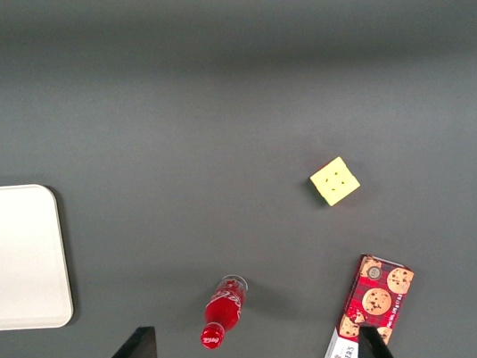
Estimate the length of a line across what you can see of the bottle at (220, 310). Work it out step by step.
Real span ≈ 4.9 cm
Edge pixels: (208, 303), (237, 320)
Span in the image = sqrt((237 - 208)^2 + (320 - 303)^2) = 34 px
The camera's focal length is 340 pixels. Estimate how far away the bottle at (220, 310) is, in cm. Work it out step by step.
Depth = focal length * real span / span in the image = 340 * 4.9 / 34 = 49.0 cm
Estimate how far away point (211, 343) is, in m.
0.445
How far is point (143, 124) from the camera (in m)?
0.594
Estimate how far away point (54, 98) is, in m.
0.594
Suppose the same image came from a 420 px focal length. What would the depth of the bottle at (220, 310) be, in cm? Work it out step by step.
Depth = focal length * real span / span in the image = 420 * 4.9 / 34 = 60.5 cm
